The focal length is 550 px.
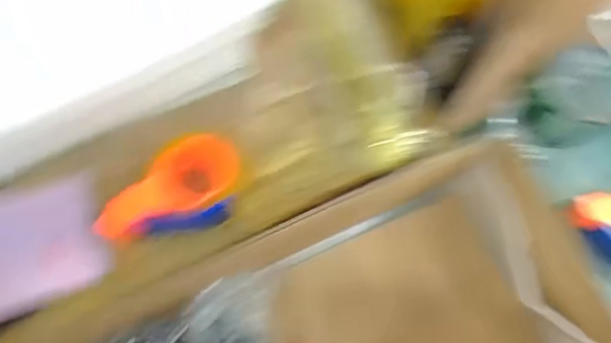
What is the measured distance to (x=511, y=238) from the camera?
0.606 m

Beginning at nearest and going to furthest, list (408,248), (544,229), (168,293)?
(544,229) < (168,293) < (408,248)

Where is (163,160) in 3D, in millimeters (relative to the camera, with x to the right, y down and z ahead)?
(-168, -14, 650)

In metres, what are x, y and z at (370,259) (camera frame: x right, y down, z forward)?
(0.101, 0.137, 0.856)

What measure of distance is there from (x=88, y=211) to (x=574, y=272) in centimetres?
58.9

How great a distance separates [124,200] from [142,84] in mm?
135

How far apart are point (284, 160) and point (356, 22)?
0.663ft

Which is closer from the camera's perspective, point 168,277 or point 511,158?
point 511,158

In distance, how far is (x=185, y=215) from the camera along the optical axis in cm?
63.2

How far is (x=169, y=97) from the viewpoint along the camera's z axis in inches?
25.53

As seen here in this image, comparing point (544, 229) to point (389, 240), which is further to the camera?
point (389, 240)

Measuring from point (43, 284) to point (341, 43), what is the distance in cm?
49.7

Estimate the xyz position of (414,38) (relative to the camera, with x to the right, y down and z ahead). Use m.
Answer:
(0.147, -0.180, 0.740)

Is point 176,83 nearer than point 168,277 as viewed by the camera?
Yes

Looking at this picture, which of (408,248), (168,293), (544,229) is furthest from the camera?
(408,248)

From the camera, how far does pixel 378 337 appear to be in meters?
0.844

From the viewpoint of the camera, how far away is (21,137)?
59.3 centimetres

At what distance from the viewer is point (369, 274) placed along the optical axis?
0.855 meters

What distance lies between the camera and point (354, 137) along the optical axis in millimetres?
707

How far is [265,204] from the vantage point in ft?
2.276

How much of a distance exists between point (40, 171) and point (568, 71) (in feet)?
2.277

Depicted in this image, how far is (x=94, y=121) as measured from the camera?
61.7cm

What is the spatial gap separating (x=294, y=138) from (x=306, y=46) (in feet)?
0.375
